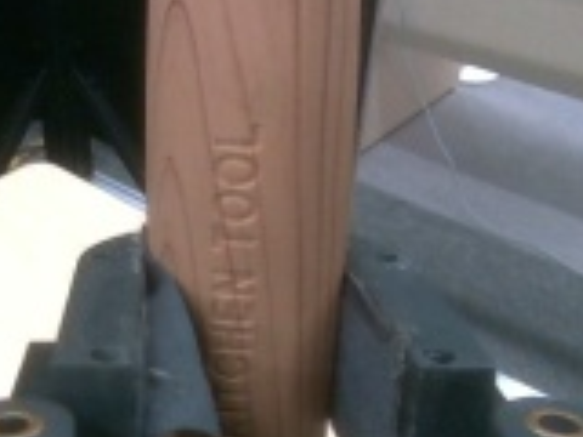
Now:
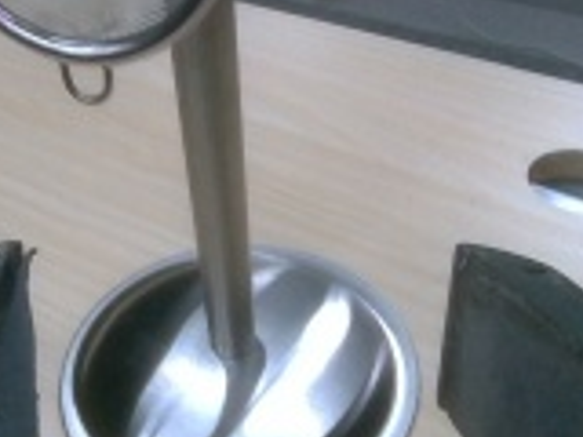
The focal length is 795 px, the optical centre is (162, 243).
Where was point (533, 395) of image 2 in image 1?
on the gripper
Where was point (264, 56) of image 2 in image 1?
hidden
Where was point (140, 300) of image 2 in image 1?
out of view
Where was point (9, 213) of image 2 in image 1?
out of view
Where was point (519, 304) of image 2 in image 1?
on the gripper
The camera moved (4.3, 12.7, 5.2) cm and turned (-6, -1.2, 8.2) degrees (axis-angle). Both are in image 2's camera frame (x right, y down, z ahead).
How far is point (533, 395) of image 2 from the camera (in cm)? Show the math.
In image 1: it moves with the camera, so can't triangulate
Depth ≈ 8.3 cm
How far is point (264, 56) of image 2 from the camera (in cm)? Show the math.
In image 1: hidden, so can't triangulate
Depth ≈ 50.8 cm
